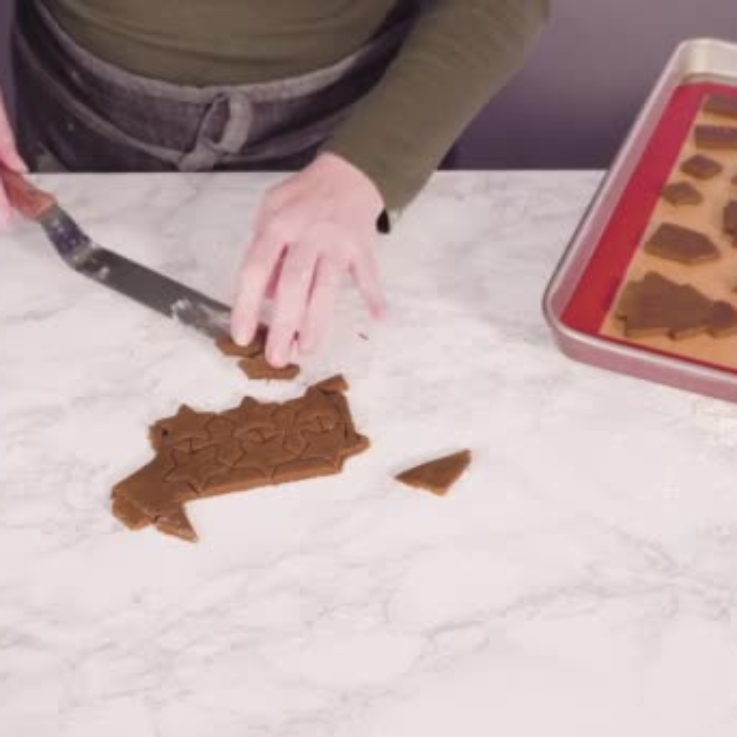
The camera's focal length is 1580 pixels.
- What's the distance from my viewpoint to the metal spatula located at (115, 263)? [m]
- 1.173 metres.
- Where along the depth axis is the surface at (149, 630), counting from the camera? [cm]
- The depth is 95.7 centimetres.
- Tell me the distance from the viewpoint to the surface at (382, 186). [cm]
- About 111.5 centimetres from the camera.
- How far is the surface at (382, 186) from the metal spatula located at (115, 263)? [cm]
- It comes to 21.2 centimetres.
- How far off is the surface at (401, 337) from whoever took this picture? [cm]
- Maybe 114.6 centimetres.
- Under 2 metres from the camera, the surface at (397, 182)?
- yes
